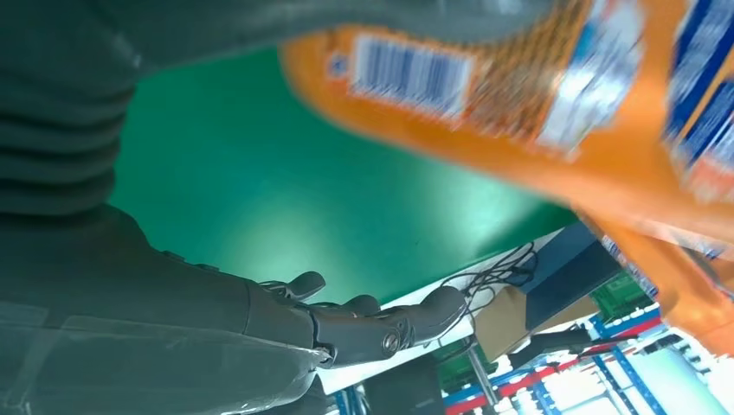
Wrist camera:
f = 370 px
distance camera to the point at (x=698, y=294) (mm) ... 457
depth of the point at (x=698, y=324) (mm) ... 453
the point at (x=686, y=310) camera range (mm) ... 456
